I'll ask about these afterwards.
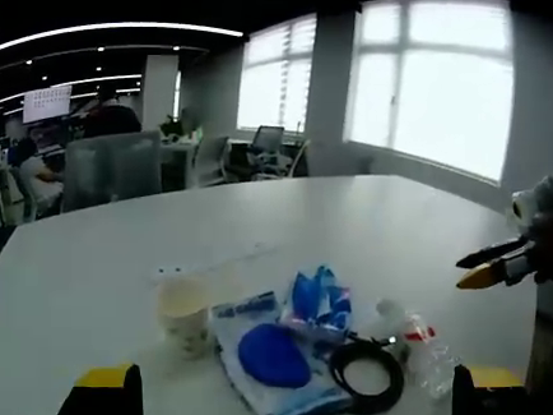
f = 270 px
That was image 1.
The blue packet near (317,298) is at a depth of 38 centimeters.
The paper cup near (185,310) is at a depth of 29 centimeters.
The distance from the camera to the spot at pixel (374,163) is 259 centimeters.
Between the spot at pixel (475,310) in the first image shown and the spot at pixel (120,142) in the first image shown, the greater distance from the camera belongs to the spot at pixel (120,142) in the first image shown.
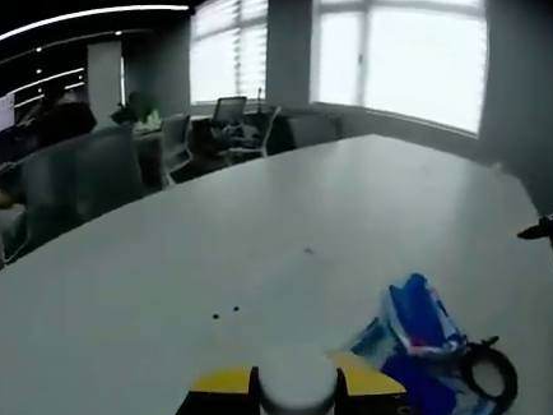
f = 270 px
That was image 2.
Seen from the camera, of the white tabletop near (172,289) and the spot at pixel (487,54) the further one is the spot at pixel (487,54).
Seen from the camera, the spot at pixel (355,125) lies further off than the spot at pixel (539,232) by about 216 centimeters.
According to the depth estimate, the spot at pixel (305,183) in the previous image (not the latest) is 109 centimeters from the camera.
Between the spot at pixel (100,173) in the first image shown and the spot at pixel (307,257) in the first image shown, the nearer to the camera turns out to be the spot at pixel (307,257) in the first image shown.
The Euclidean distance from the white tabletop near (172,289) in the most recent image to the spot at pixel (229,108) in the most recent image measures 269 centimeters.
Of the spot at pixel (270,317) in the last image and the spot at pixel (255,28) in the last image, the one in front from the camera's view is the spot at pixel (270,317) in the last image.
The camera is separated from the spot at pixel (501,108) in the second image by 146 centimeters.
